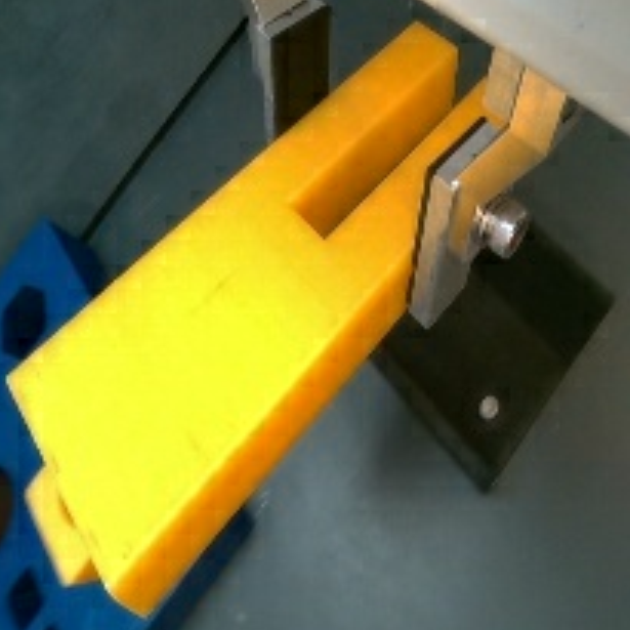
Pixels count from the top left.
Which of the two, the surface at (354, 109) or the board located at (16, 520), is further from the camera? the board located at (16, 520)
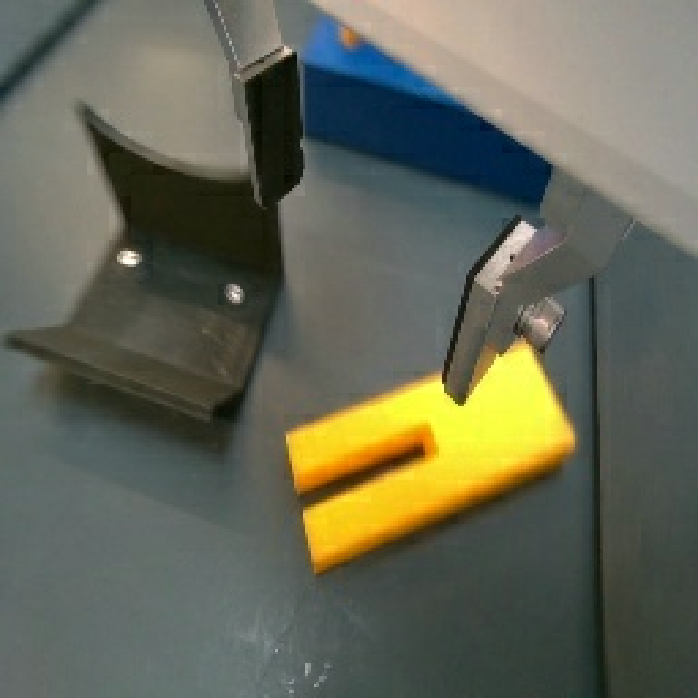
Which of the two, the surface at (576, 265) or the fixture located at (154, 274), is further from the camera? the fixture located at (154, 274)
